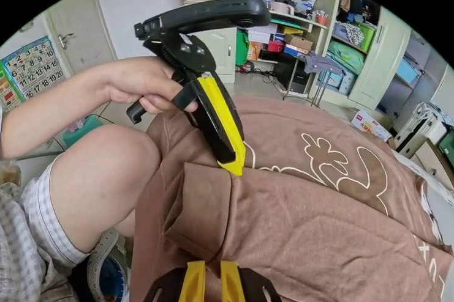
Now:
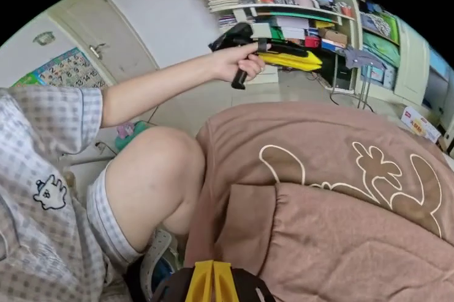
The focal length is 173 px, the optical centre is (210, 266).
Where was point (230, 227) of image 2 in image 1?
[186, 205]
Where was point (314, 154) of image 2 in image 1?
[264, 142]
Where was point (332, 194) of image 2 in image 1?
[281, 175]
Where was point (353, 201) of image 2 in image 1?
[302, 181]
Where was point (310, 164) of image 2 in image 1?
[260, 150]
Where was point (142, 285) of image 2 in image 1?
[90, 283]
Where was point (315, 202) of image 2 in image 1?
[265, 182]
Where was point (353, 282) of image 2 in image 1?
[306, 253]
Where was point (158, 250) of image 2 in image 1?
[105, 247]
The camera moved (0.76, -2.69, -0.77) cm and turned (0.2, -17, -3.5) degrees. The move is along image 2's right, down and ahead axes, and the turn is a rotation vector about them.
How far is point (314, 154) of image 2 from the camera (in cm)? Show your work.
In image 1: (264, 142)
Lens distortion: too large to triangulate
Depth by eye: about 22.0 cm
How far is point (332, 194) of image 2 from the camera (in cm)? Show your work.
In image 1: (281, 175)
Lens distortion: too large to triangulate
Depth by eye: about 19.5 cm
